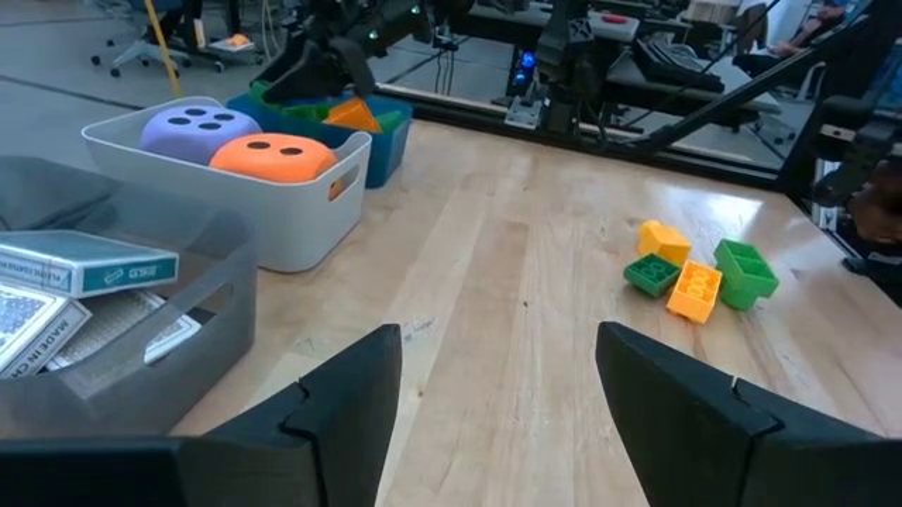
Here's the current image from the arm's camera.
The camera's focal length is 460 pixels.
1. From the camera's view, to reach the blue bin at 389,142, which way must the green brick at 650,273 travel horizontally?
Left
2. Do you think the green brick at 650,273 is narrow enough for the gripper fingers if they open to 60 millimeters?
Yes
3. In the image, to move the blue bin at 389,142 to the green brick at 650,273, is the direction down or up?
Down
